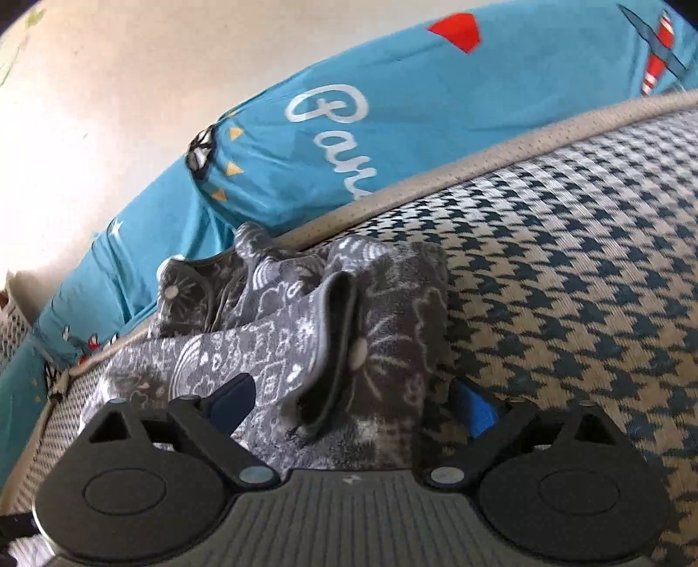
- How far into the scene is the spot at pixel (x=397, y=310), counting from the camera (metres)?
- 0.144 m, roughly.
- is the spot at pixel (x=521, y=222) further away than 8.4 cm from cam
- Yes.
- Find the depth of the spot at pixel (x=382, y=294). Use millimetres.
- Approximately 153 mm.
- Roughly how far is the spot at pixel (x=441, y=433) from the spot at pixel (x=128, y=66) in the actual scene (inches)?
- It's about 23.6 in.
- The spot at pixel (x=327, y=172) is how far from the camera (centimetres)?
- It's 32.3 cm away.
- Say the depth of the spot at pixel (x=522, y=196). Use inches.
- Roughly 8.6 in.
